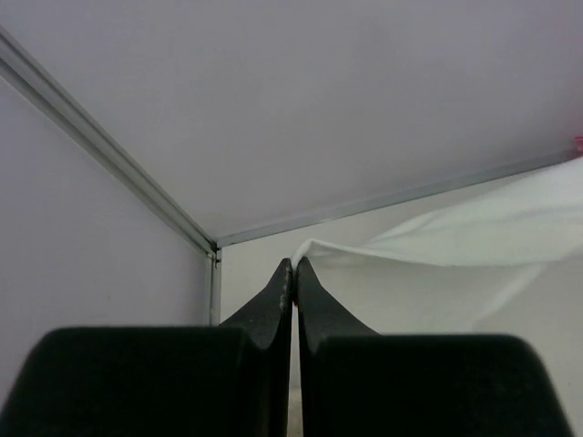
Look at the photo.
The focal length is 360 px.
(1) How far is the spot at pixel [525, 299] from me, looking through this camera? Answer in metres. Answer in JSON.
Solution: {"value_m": 0.531}
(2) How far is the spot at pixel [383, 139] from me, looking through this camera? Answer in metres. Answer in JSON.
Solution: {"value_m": 0.590}
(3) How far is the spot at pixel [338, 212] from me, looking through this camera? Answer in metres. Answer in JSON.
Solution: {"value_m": 0.722}
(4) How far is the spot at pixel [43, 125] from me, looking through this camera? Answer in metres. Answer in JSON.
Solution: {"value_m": 0.447}
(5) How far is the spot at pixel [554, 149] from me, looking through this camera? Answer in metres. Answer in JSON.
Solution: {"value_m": 0.652}
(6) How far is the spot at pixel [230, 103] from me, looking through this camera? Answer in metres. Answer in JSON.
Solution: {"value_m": 0.502}
